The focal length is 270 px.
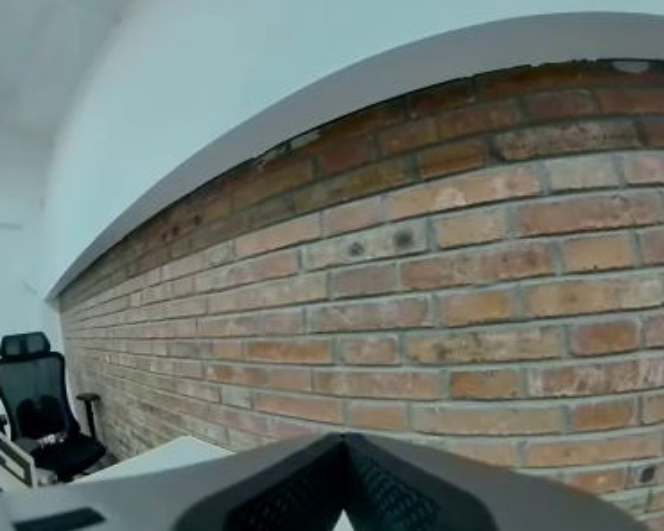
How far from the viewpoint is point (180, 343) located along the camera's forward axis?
0.72m

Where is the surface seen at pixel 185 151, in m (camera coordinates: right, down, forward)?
(-0.291, -0.233, 0.504)

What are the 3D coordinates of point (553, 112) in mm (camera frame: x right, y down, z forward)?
(322, -244, 313)

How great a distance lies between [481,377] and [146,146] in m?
0.85

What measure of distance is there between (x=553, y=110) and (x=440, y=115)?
6.94 inches

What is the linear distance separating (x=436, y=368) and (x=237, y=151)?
20.86 inches

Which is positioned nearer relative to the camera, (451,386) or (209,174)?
(451,386)

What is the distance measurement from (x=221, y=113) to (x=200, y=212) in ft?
1.03

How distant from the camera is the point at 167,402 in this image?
75.8 centimetres

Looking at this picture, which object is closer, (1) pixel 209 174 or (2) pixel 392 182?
(2) pixel 392 182

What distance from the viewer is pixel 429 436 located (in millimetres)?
365

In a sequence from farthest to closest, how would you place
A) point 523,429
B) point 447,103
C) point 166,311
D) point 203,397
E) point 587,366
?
point 166,311
point 203,397
point 447,103
point 523,429
point 587,366

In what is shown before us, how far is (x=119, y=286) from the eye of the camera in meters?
0.98

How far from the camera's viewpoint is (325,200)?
1.632ft

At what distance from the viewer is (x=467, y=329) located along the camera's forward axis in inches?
14.14

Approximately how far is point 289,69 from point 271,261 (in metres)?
0.34

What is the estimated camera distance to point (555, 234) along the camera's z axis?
30.9 centimetres

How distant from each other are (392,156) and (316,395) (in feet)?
1.47

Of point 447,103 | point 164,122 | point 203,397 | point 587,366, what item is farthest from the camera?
point 203,397

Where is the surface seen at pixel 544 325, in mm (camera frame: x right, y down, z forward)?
(293, 75, 304)

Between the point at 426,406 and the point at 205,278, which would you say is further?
the point at 205,278

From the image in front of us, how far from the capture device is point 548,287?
30.7cm

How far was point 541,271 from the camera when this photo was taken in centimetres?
31.5
